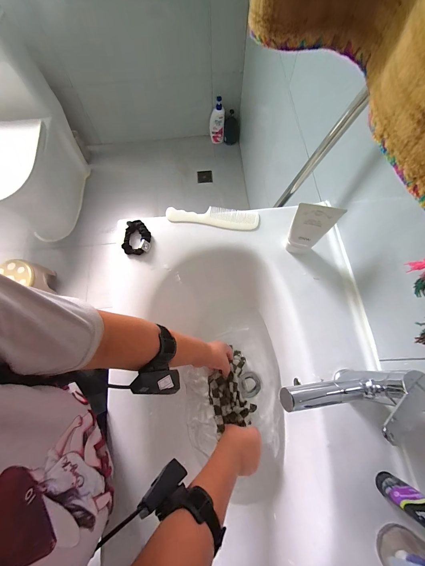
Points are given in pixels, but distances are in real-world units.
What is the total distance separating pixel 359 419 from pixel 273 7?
58.6 cm

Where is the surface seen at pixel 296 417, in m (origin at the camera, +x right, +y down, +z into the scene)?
(0.183, 0.291, 0.515)

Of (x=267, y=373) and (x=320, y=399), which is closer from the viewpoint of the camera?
(x=320, y=399)

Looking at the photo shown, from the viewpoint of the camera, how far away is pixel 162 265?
0.532 m

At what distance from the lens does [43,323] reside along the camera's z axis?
0.223 meters

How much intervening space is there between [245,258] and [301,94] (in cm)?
135.4

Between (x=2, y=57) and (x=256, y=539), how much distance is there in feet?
6.654

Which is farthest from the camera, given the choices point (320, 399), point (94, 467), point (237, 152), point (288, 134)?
point (237, 152)

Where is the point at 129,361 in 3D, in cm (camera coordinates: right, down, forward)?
(-12.0, 11.4, 34.1)

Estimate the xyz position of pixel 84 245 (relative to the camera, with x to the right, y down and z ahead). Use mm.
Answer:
(-859, -253, 1589)

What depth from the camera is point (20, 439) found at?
189 millimetres

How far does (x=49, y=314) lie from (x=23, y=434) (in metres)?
0.100

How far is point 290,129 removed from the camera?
1519 mm

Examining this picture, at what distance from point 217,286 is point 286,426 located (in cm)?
34.4

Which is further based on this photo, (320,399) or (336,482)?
(336,482)

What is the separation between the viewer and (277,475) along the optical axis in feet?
1.580

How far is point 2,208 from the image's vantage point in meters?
1.218

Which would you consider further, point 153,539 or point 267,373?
point 267,373

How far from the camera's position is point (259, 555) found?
41.3cm

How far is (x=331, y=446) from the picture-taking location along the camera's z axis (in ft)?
1.511

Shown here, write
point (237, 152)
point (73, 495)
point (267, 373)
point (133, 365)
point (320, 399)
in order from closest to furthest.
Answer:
point (73, 495), point (320, 399), point (133, 365), point (267, 373), point (237, 152)

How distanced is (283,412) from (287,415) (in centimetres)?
1.2

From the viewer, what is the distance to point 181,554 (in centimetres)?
26.6
